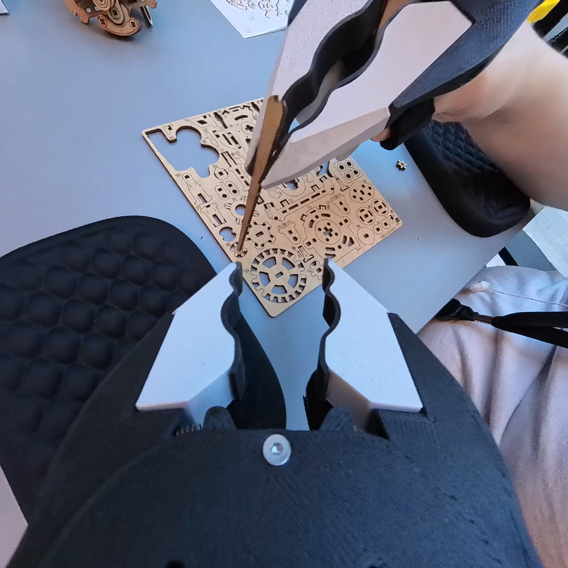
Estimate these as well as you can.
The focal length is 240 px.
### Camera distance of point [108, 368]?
Close to 12.5 cm.

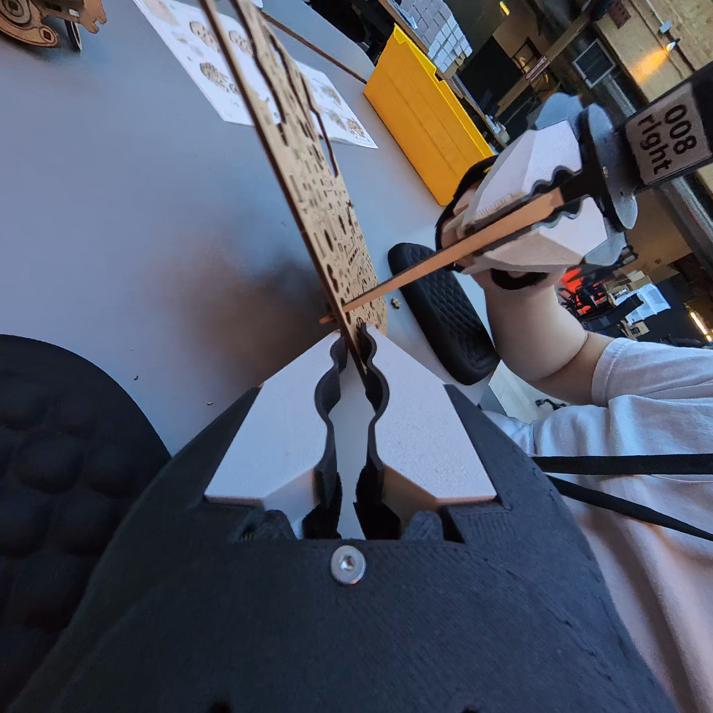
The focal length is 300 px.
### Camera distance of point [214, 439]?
Close to 7.8 cm.

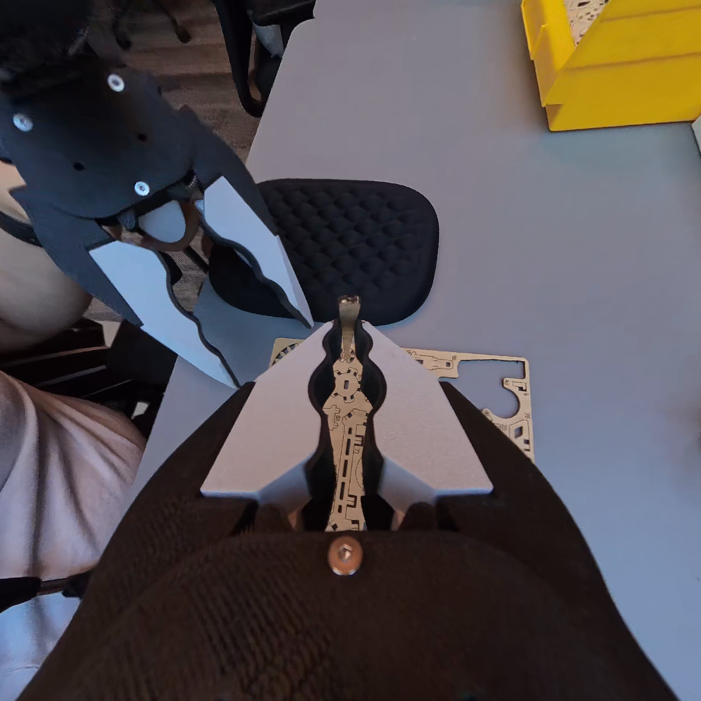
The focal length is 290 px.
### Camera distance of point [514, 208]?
Close to 24.0 cm.

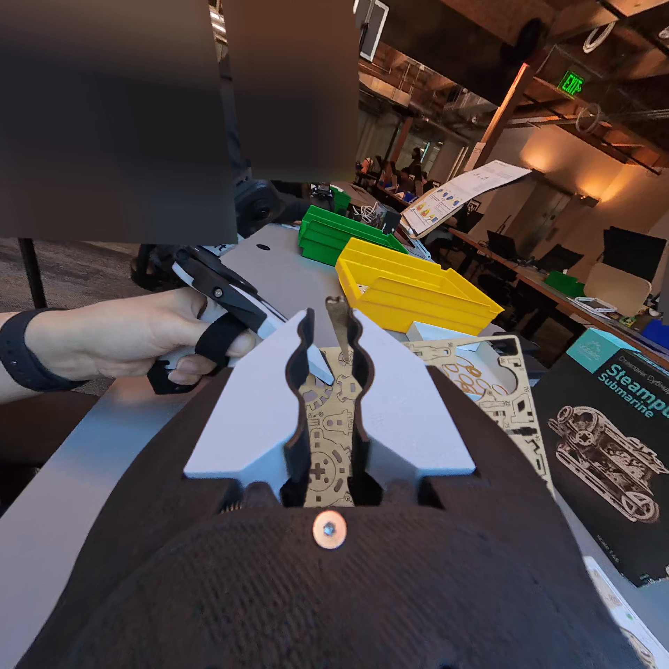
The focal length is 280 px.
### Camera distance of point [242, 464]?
Close to 6.5 cm.

